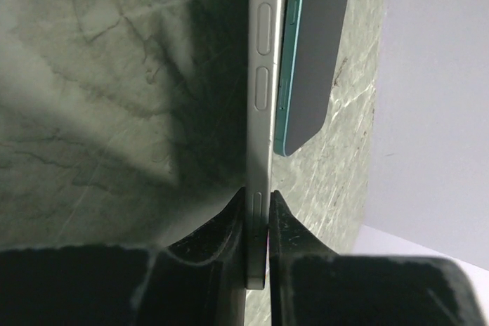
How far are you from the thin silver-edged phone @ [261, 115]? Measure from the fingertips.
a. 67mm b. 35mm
a
